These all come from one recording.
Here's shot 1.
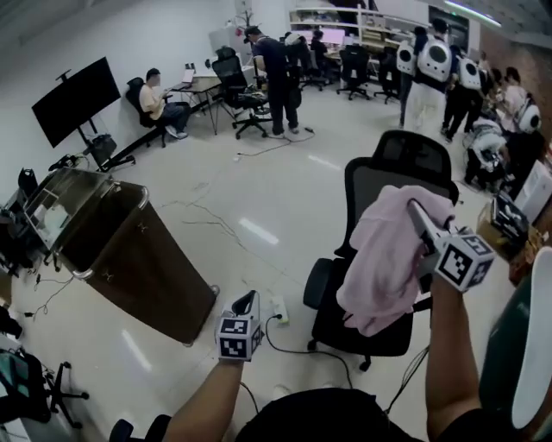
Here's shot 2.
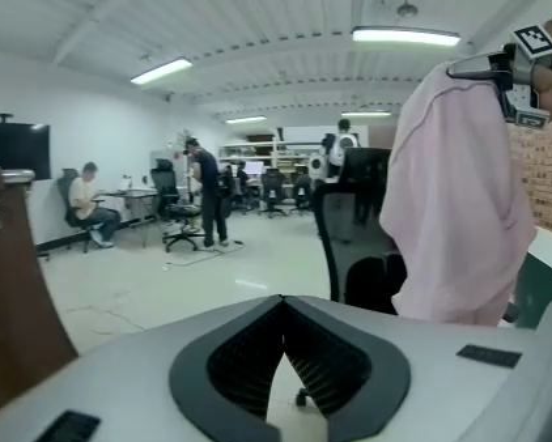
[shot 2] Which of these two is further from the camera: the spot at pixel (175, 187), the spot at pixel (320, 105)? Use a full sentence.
Of the spot at pixel (175, 187) and the spot at pixel (320, 105), the one sitting further away is the spot at pixel (320, 105).
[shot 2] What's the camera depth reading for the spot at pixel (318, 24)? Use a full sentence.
Relative to the camera, the spot at pixel (318, 24) sits at a depth of 1.70m.
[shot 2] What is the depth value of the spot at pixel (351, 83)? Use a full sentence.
From the look of it, the spot at pixel (351, 83) is 3.30m from the camera.
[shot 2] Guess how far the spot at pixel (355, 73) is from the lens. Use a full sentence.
Seen from the camera, the spot at pixel (355, 73) lies at a depth of 2.95m.
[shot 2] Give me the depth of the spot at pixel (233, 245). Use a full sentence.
Looking through the camera, the spot at pixel (233, 245) is about 2.81m away.
